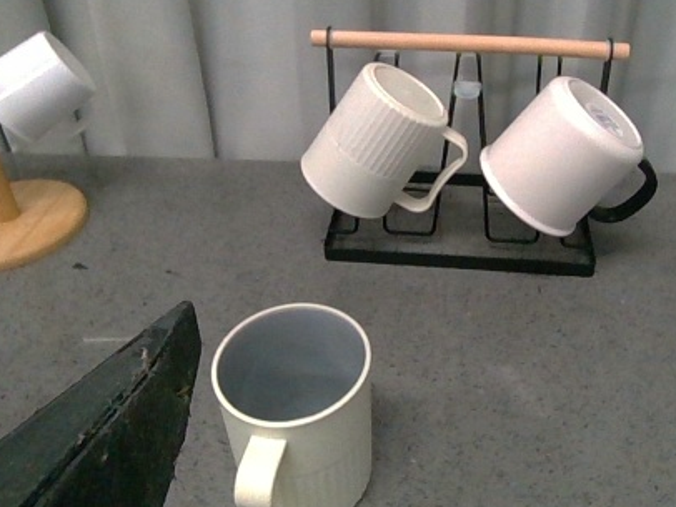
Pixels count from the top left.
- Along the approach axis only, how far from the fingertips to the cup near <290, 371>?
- 21.0 cm
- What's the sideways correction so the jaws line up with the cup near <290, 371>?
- 7.7 cm left
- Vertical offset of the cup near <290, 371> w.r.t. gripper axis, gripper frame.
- 23.6 cm down
